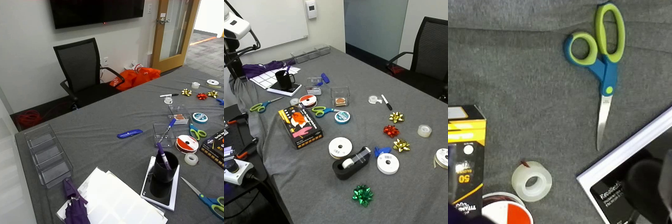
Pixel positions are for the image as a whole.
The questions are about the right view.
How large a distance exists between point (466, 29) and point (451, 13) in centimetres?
4.8

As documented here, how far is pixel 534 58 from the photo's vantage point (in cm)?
50.4

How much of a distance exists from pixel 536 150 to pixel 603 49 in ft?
0.542

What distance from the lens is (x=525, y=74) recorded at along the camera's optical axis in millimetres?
507

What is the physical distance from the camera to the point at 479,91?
485mm

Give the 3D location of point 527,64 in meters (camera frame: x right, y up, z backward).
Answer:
(-0.042, 0.062, -0.503)

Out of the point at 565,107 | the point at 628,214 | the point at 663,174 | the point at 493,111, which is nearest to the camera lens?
the point at 663,174

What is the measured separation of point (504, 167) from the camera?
53.9 centimetres

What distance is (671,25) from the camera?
57.8 cm

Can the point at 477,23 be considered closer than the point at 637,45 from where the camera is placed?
Yes

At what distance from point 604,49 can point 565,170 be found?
0.604 feet

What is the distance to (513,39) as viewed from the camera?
19.02 inches

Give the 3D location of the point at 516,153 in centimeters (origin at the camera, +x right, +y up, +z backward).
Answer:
(-6.0, -5.8, -54.0)

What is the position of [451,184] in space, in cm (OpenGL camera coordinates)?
(-3.7, -2.5, -12.7)

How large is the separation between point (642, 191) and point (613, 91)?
0.476 feet

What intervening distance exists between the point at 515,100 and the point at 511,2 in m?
0.130

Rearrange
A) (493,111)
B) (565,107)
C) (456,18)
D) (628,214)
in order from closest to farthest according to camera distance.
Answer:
(456,18) → (493,111) → (565,107) → (628,214)

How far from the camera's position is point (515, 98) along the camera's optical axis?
1.668 ft

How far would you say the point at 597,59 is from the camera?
537mm

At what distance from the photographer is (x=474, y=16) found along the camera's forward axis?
1.382 ft

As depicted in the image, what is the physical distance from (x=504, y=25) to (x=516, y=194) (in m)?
0.249

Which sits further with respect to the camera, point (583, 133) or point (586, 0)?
point (583, 133)

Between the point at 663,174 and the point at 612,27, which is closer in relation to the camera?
the point at 663,174
